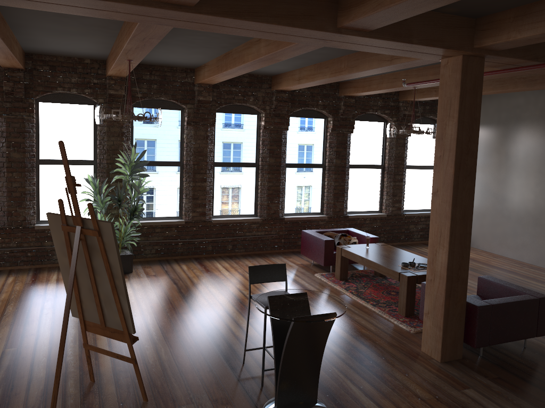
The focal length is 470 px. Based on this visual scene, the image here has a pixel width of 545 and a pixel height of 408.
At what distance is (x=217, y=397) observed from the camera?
13.2ft

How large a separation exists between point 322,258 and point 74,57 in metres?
5.14

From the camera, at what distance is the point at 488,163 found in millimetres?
10003

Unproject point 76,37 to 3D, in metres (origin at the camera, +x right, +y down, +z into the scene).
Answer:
(-2.47, -1.82, 5.95)

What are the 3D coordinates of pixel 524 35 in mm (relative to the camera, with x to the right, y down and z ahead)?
(2081, -1211, 3894)

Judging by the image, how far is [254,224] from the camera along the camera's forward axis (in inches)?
355

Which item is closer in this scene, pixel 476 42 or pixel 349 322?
pixel 476 42

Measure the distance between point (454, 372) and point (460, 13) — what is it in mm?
3399

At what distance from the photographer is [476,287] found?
7.45m

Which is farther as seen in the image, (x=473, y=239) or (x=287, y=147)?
(x=473, y=239)

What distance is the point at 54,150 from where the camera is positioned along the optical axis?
7733 millimetres

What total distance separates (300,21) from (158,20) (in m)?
1.10

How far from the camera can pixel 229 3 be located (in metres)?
3.46

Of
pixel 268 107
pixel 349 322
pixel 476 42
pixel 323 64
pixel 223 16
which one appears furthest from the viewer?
pixel 268 107

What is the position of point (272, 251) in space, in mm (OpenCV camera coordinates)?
(-5, 1347, 9222)

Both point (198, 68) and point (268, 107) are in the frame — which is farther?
point (268, 107)

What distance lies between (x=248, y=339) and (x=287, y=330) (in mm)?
1492

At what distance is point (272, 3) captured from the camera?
11.8 feet

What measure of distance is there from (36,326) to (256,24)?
13.7 feet

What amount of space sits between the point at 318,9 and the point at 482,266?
6770 millimetres

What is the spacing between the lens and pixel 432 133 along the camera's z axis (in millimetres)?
7339

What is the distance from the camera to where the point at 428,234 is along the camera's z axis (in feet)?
35.2

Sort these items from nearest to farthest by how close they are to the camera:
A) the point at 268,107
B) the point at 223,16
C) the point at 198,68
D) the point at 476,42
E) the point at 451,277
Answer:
the point at 223,16 → the point at 476,42 → the point at 451,277 → the point at 198,68 → the point at 268,107
